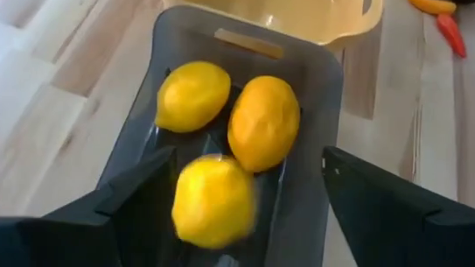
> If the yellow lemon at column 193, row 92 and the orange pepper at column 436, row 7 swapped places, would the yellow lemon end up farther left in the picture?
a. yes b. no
b.
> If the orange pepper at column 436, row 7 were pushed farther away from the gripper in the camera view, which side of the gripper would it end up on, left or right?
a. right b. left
a.
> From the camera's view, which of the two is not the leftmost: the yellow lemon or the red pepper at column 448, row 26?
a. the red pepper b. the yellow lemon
a.
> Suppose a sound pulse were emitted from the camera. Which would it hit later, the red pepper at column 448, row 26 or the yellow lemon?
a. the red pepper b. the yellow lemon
a.
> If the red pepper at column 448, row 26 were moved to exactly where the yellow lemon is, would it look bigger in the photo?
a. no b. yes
b.
